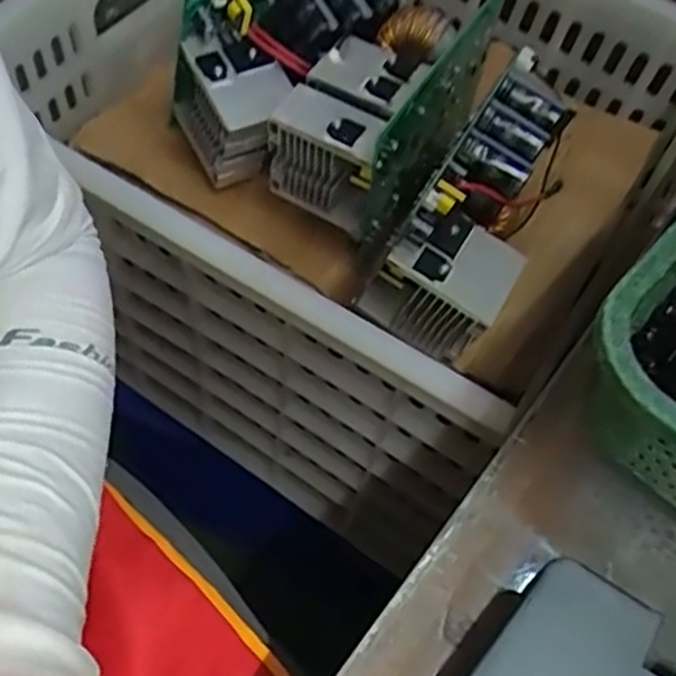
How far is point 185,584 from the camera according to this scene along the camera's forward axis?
0.427 metres

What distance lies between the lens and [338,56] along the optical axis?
478 mm

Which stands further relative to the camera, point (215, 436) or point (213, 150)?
point (215, 436)

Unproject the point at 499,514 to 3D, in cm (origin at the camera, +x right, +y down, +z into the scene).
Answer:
(6.7, 7.4, 32.1)

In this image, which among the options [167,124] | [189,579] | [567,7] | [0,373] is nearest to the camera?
[0,373]

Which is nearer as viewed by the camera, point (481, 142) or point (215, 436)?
point (481, 142)

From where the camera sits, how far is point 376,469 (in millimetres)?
597

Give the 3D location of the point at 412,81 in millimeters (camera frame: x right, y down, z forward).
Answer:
(46, -157, 474)

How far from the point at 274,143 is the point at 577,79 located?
1.435 feet

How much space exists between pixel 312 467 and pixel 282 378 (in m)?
0.129

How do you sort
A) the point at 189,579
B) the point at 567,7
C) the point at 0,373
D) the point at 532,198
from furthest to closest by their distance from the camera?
the point at 567,7 > the point at 532,198 > the point at 189,579 > the point at 0,373

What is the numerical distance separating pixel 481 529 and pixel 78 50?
0.538 metres

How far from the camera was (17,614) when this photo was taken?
0.720ft

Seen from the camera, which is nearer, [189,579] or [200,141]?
[189,579]

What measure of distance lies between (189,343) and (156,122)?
0.179 metres

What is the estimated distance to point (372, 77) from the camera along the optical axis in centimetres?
46.6

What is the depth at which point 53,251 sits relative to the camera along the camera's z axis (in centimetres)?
32.1

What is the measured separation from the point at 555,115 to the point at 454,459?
0.223m

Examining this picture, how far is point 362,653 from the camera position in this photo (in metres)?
0.285

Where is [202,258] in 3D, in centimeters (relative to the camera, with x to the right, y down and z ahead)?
(-8.6, -5.1, 48.2)

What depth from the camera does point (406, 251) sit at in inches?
16.84

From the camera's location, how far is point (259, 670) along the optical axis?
416mm

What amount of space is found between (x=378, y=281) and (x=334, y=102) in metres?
0.110
